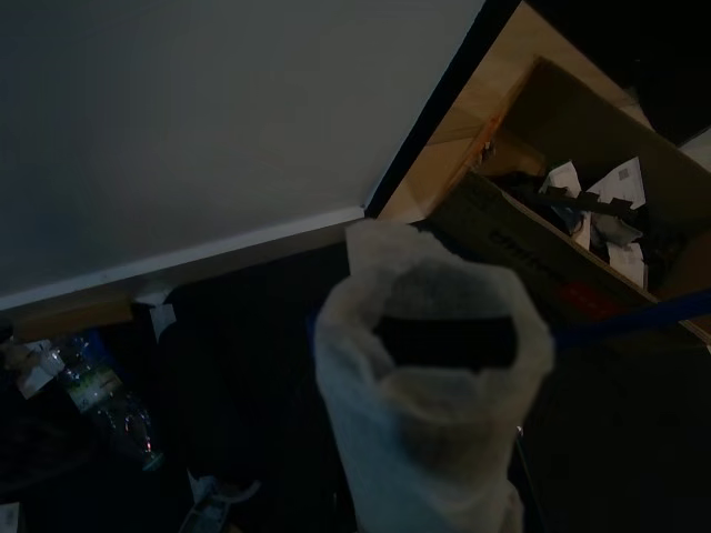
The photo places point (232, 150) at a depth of 40.0 cm.
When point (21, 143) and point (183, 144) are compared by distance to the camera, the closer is point (21, 143).
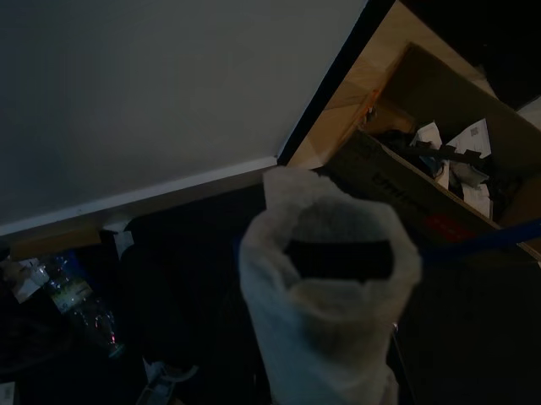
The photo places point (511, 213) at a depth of 76.6 cm.
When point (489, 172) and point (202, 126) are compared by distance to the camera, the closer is point (202, 126).
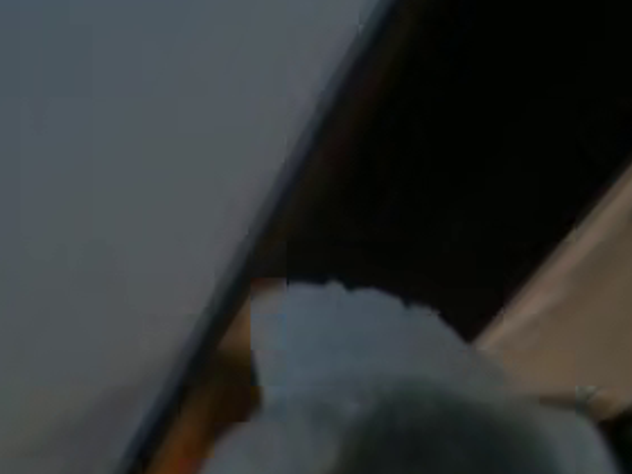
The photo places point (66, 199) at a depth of 28.7 cm.
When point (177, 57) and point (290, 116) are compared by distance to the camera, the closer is point (177, 57).
